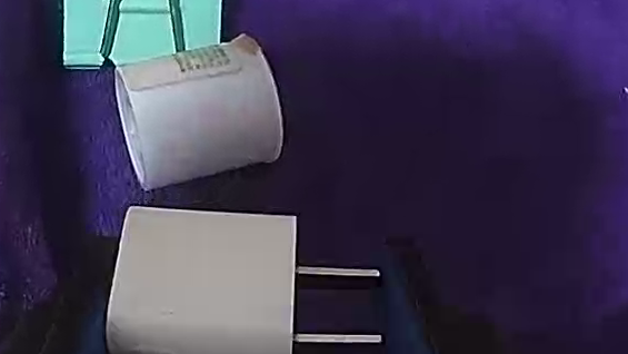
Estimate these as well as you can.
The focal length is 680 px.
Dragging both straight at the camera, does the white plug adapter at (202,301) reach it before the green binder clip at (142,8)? yes
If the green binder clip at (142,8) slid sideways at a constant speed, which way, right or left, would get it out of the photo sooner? left
